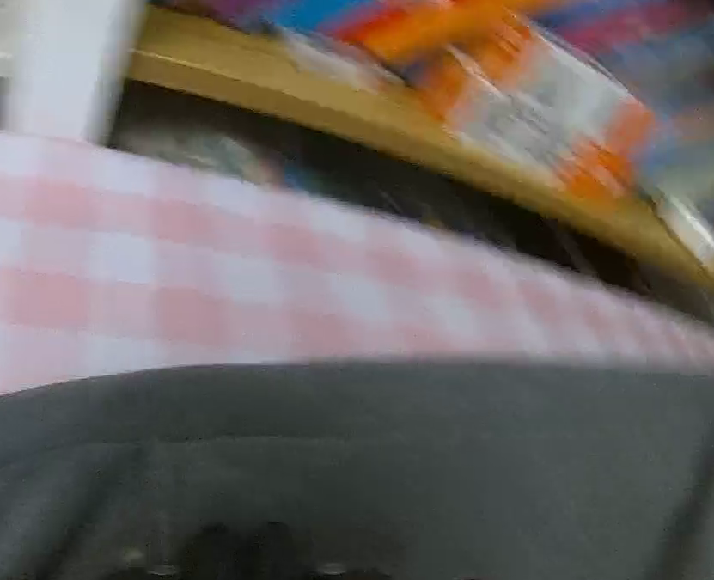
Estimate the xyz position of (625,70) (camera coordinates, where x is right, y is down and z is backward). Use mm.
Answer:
(191, -156, -405)

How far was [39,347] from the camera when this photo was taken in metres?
0.225

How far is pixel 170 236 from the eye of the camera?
31.5 cm

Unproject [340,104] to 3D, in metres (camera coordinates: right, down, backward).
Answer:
(-0.007, -0.107, -0.359)

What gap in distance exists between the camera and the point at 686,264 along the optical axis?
1.751 feet

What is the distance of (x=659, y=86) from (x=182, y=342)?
378mm

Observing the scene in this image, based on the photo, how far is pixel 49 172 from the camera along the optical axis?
30.4 cm

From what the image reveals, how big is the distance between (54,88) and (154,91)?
0.321 ft

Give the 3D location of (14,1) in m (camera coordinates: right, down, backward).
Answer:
(-0.167, -0.158, -0.275)

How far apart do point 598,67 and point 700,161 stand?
0.144m

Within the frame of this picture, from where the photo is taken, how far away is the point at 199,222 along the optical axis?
1.103 ft

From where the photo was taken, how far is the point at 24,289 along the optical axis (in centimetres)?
24.2

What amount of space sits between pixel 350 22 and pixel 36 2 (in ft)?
0.566

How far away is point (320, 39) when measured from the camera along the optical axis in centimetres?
35.3

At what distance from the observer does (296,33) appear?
1.139 feet

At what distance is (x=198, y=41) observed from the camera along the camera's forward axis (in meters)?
0.326
